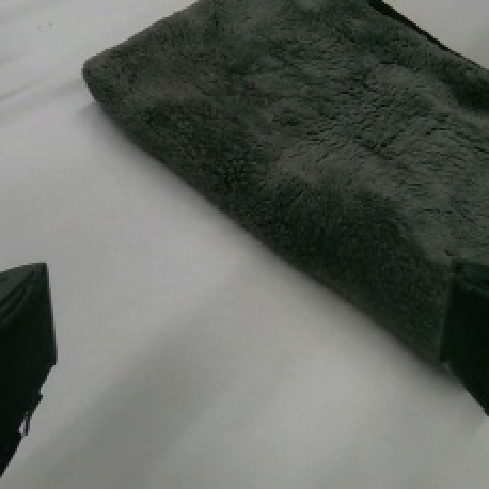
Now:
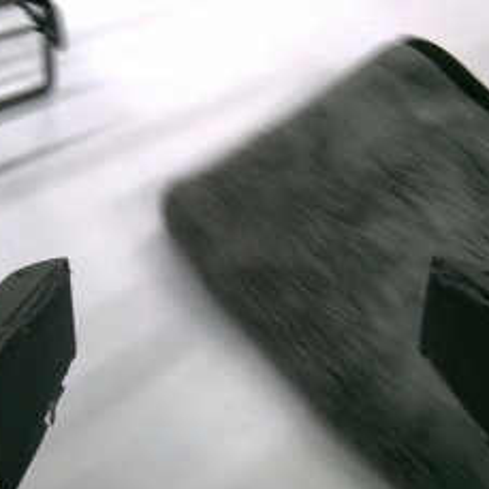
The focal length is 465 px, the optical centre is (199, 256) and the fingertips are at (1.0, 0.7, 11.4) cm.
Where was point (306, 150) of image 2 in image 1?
[200, 26]
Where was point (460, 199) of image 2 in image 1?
[334, 58]
